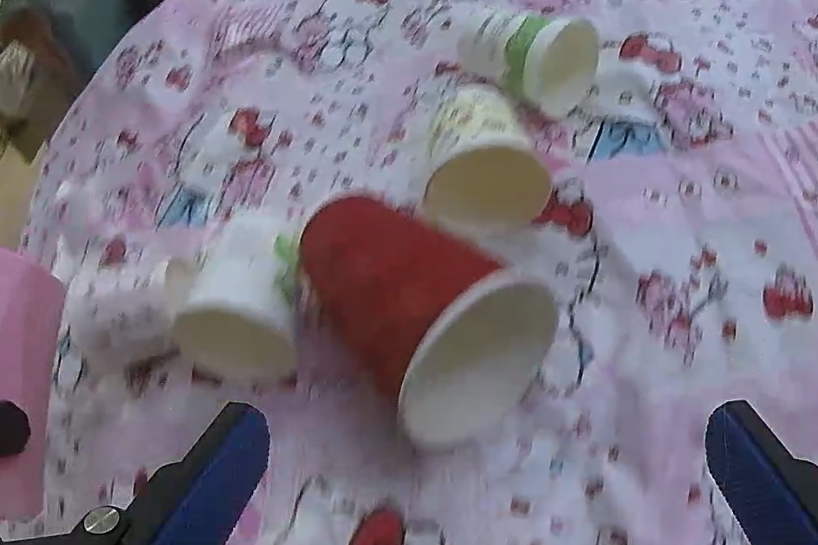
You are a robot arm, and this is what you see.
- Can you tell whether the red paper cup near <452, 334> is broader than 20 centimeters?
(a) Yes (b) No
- (b) No
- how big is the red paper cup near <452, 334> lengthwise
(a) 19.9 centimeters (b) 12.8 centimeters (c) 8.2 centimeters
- (b) 12.8 centimeters
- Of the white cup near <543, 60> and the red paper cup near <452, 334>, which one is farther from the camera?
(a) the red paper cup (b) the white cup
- (b) the white cup
